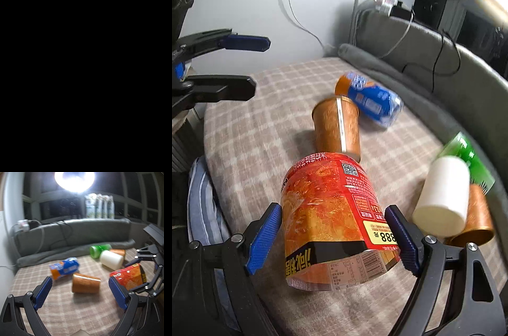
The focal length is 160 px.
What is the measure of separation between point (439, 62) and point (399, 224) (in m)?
0.374

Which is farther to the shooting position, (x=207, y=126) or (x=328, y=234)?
(x=207, y=126)

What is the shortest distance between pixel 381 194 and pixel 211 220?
24.0 cm

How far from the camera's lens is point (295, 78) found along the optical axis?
35.8cm

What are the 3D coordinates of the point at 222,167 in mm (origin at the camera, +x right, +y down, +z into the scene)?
(-184, 0, 206)

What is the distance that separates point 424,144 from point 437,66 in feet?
0.637

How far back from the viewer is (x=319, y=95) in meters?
0.324

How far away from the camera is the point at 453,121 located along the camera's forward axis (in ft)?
0.915

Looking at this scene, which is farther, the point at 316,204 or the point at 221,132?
the point at 221,132

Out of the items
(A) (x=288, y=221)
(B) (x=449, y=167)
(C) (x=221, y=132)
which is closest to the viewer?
(A) (x=288, y=221)

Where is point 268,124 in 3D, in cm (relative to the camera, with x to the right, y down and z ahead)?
(-12.6, -7.7, 26.1)

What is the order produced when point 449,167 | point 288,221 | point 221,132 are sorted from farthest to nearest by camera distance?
point 221,132
point 449,167
point 288,221

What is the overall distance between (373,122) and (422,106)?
0.134 m

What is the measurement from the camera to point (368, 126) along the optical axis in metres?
0.294

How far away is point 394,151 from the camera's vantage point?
271mm

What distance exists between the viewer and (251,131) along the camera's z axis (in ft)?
0.815

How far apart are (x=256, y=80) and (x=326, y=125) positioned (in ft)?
0.991

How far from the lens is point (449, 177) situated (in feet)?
0.565

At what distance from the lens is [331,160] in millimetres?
116

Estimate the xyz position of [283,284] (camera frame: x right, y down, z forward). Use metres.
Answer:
(-0.061, 0.133, 0.140)

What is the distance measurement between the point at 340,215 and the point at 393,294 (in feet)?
0.536

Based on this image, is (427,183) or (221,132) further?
(221,132)

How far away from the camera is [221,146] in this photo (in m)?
0.224
